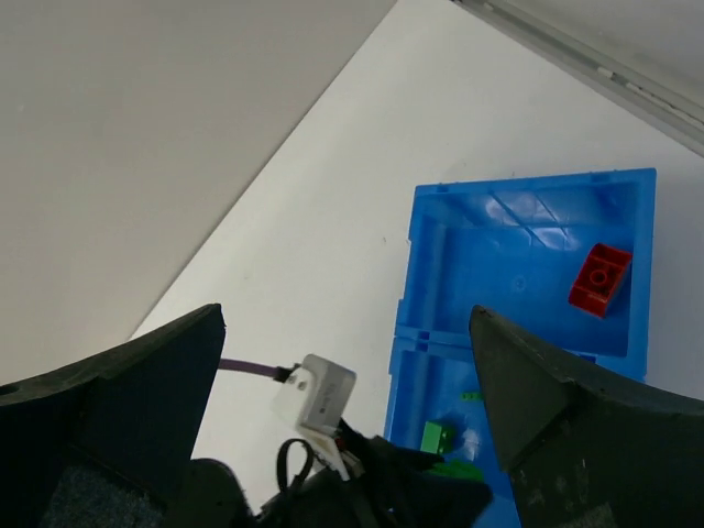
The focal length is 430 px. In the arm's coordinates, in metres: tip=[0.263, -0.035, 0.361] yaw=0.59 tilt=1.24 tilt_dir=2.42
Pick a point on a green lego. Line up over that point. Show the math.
Green lego: at (438, 435)
Where the gripper would land: (571, 362)
Offset right in the picture ≈ -0.129 m
Offset up in the picture ≈ -0.071 m
Picture right, in the arm's axes = (cos(yaw), sin(yaw)) = (cos(0.59), sin(0.59)) = (0.831, 0.556)
Picture up, in the arm's axes = (-sin(yaw), cos(yaw)) = (-0.556, 0.831)
Move = offset right × picture right + offset up × picture up = -0.129 × (0.831, 0.556) + (-0.071) × (-0.556, 0.831) = (-0.068, -0.131) m
Goal = tip + move = (0.263, -0.035) + (-0.068, -0.131) = (0.195, -0.166) m
Distance to move = √((-0.068)² + (-0.131)²) = 0.148 m
Lined up before the move (within 0.02 m)? 0.148 ≥ 0.02, so no
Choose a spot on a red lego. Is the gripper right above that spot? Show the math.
Red lego: at (597, 285)
Where the gripper would land: (571, 362)
Offset right in the picture ≈ 0.037 m
Offset up in the picture ≈ 0.066 m
Picture right, in the arm's axes = (cos(yaw), sin(yaw)) = (cos(0.59), sin(0.59)) = (0.831, 0.556)
Picture up, in the arm's axes = (-sin(yaw), cos(yaw)) = (-0.556, 0.831)
Move = offset right × picture right + offset up × picture up = 0.037 × (0.831, 0.556) + 0.066 × (-0.556, 0.831) = (-0.006, 0.075) m
Goal = tip + move = (0.263, -0.035) + (-0.006, 0.075) = (0.257, 0.040) m
Distance to move = √((-0.006)² + 0.075²) = 0.075 m
Lined up (within 0.02 m)? 0.075 ≥ 0.02, so no
